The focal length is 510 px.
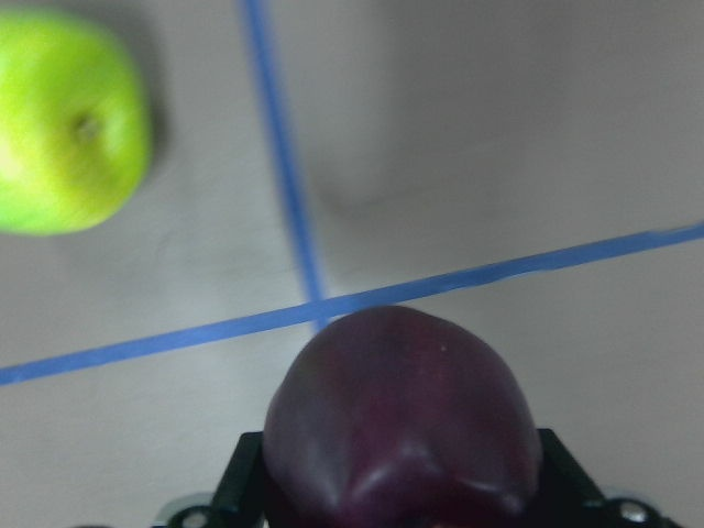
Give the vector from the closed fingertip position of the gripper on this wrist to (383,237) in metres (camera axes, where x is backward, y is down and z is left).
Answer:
(-0.098, -0.072, -0.002)

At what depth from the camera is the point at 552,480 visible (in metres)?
0.129

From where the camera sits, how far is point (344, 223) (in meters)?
0.256

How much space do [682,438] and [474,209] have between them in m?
0.187

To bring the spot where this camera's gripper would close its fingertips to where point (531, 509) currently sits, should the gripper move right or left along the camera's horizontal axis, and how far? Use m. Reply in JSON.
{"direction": "right", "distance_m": 0.032}

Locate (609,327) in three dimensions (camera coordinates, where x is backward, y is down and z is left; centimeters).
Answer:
(-27.4, 3.3, -13.7)

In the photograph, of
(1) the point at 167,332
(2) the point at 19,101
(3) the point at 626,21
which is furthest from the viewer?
(1) the point at 167,332

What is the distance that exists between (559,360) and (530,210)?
0.086 m

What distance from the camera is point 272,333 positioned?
0.273m

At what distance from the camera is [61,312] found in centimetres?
26.8

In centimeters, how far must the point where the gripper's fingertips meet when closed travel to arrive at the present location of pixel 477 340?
4.3

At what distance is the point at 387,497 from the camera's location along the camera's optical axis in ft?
0.416

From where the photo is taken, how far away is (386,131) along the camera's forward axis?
24.3cm

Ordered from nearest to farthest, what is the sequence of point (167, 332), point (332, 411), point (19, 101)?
point (332, 411) → point (19, 101) → point (167, 332)

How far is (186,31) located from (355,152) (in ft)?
0.306

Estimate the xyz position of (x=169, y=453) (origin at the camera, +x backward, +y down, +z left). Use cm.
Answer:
(-29.4, 10.8, 10.7)

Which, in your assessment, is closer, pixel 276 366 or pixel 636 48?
pixel 636 48

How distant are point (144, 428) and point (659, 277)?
292 mm

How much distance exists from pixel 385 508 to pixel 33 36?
20.2cm

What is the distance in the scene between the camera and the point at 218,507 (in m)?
0.112

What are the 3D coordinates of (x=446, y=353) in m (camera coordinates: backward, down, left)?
(-0.148, 0.025, -0.026)

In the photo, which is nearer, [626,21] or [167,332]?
[626,21]

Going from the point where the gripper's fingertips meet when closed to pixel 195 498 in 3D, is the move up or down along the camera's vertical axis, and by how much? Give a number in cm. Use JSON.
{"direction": "down", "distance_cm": 8.0}

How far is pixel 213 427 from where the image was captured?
0.289 metres

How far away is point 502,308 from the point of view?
0.270 meters

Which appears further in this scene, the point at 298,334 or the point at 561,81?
the point at 298,334

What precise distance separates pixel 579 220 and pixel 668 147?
53 millimetres
